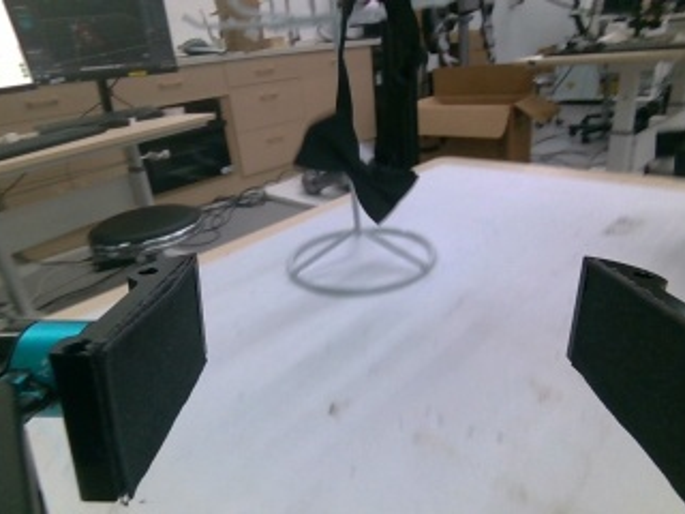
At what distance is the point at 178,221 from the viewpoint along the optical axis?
1.298 m

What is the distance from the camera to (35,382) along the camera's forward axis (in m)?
0.072

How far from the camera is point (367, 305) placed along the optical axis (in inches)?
14.21

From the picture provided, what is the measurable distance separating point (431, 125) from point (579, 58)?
64.2 centimetres

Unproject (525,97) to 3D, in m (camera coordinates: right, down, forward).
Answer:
(0.809, -0.705, 2.048)

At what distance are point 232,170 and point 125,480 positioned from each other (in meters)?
3.063

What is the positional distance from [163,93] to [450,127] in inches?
61.97

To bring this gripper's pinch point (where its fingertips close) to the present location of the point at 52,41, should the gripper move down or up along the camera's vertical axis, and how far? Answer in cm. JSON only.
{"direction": "up", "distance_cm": 75.0}

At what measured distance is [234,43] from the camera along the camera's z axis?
2948 millimetres

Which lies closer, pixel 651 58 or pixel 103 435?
pixel 103 435

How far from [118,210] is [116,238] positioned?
78.3cm

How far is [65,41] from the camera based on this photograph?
63.55 inches

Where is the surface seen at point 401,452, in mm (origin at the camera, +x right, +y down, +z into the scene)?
(29, 97, 229)

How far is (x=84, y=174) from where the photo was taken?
2271 millimetres

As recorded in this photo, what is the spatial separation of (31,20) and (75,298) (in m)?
1.039

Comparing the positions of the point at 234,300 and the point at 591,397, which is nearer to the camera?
the point at 591,397

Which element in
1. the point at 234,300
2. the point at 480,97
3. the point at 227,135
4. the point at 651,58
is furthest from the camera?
the point at 227,135

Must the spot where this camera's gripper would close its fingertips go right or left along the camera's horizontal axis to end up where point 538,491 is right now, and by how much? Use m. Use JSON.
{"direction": "right", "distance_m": 0.077}

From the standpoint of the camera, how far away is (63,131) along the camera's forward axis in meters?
1.486

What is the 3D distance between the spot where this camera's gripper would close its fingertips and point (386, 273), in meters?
0.295

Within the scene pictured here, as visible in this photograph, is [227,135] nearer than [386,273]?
No

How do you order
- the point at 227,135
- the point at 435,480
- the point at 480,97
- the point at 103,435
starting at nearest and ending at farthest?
the point at 103,435, the point at 435,480, the point at 480,97, the point at 227,135

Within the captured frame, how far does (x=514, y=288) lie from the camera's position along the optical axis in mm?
364

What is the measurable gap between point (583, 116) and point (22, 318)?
14.669 ft

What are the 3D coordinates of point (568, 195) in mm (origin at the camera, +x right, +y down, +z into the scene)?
(263, -71, 540)

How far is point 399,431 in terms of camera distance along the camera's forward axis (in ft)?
0.792

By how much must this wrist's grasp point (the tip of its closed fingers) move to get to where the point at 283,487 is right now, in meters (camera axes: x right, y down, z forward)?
(-0.037, 0.101, 0.104)
